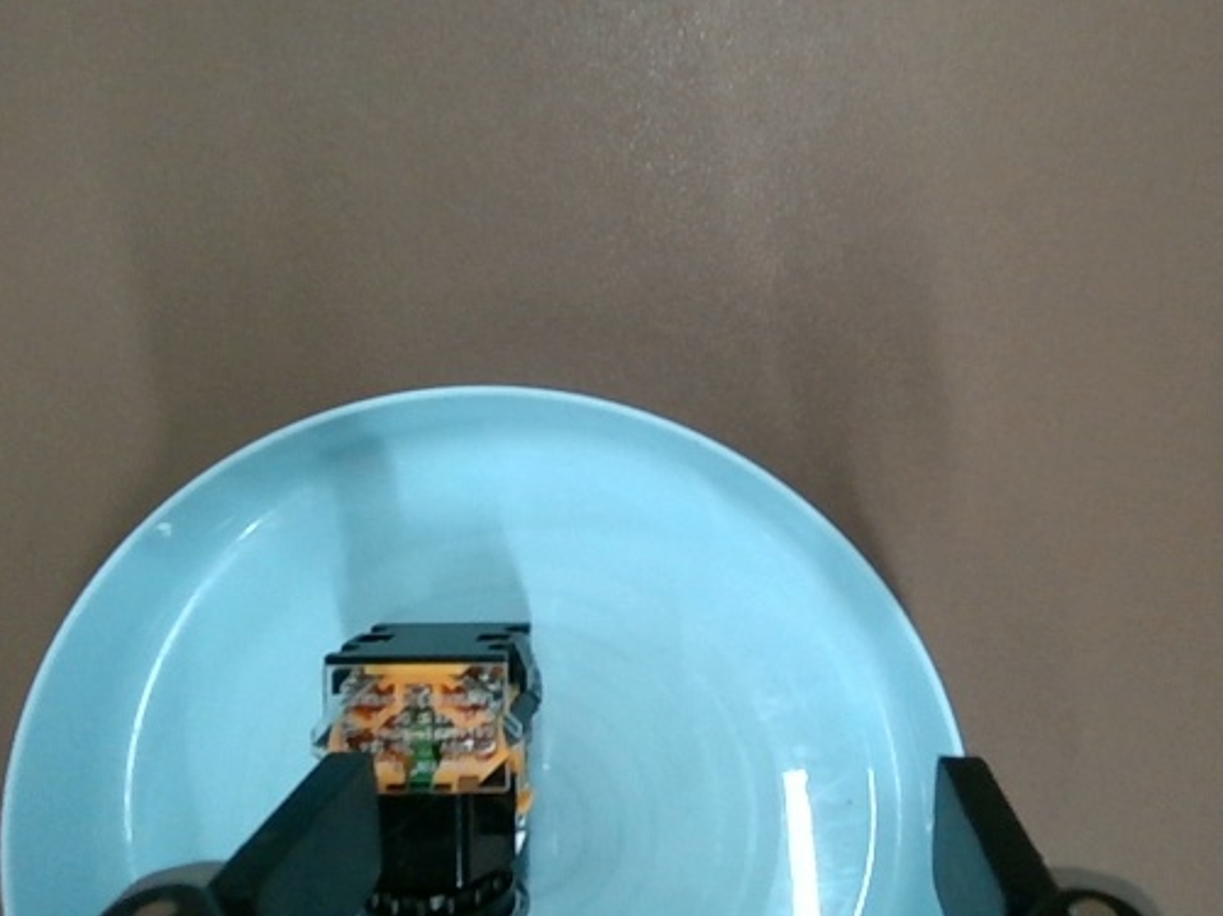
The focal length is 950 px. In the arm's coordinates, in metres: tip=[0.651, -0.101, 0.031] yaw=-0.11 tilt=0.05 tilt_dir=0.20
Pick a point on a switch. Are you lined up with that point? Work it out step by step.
Switch: at (428, 792)
Where the gripper would land: (659, 735)
Error right in the picture ≈ -0.041 m
Error up in the picture ≈ 0.000 m
Picture right, in the arm's axes = (cos(yaw), sin(yaw)) = (cos(-0.11), sin(-0.11)) = (0.994, -0.110)
Picture up, in the arm's axes = (-sin(yaw), cos(yaw)) = (0.110, 0.994)
Move = error right × picture right + error up × picture up = -0.041 × (0.994, -0.110) + 0.000 × (0.110, 0.994) = (-0.041, 0.005) m
New position = tip + move = (0.651, -0.101) + (-0.041, 0.005) = (0.610, -0.096) m
Distance to move = √((-0.041)² + 0.005²) = 0.041 m
Lined up (within 0.02 m)? 0.041 ≥ 0.02, so no
